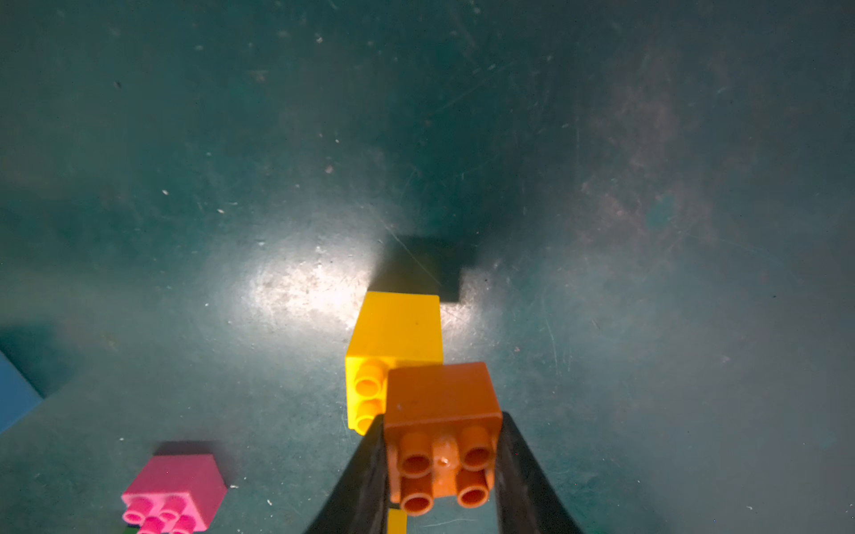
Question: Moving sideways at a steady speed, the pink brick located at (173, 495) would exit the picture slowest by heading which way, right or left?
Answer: Right

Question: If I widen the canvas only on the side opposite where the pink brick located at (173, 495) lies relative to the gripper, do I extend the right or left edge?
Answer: Right

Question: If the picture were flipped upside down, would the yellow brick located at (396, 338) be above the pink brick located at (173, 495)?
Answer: No

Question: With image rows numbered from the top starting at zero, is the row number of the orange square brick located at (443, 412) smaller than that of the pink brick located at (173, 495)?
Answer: Yes

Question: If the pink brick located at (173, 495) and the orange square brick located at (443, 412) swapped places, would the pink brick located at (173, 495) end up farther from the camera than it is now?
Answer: No

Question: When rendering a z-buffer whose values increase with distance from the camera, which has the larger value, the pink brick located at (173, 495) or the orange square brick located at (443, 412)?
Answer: The pink brick

